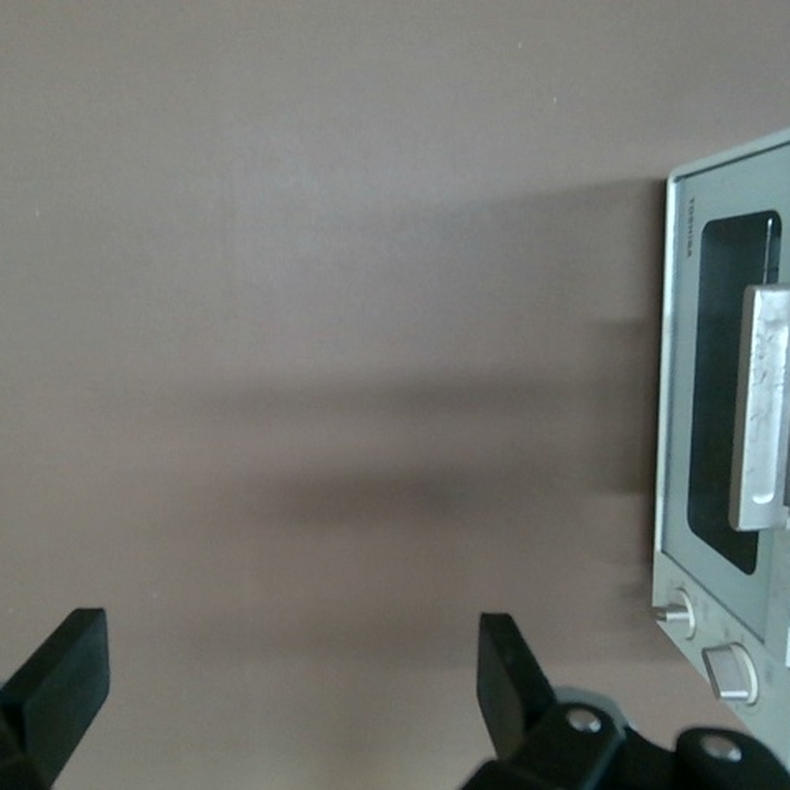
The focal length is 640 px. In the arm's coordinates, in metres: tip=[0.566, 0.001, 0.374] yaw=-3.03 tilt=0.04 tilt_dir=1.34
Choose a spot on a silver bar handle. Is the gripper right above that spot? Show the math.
Silver bar handle: pixel (774, 308)
Going straight down, the gripper lands at: (340, 386)
Error right in the image ~ 0.231 m
Error up in the image ~ 0.065 m
Image right, in the arm's axes = (cos(yaw), sin(yaw)) = (cos(-3.03), sin(-3.03)) = (-0.994, -0.111)
Image up, in the arm's axes = (-sin(yaw), cos(yaw)) = (0.111, -0.994)
Move = error right * image right + error up * image up = 0.231 * (-0.994, -0.111) + 0.065 * (0.111, -0.994) = (-0.222, -0.090) m
New position = tip + move = (0.566, 0.001) + (-0.222, -0.090) = (0.344, -0.089) m
Distance to move = sqrt((-0.222)**2 + (-0.090)**2) = 0.240 m
Lined up (within 0.02 m)? 0.240 >= 0.02, so no
